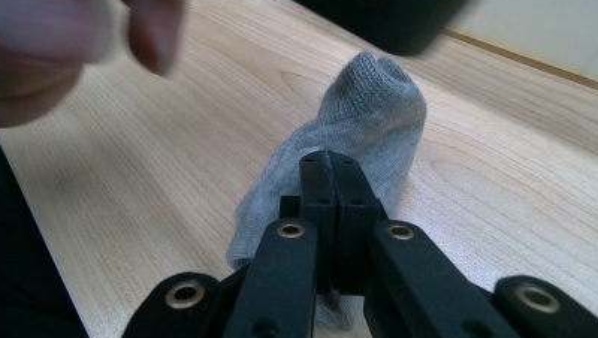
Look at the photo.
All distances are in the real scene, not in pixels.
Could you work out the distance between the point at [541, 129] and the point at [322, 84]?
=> 10.4 centimetres
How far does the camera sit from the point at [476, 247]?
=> 11.4 centimetres
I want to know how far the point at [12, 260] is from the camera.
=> 18.6 centimetres
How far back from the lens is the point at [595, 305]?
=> 9.9 centimetres
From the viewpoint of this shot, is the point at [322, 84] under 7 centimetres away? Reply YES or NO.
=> NO
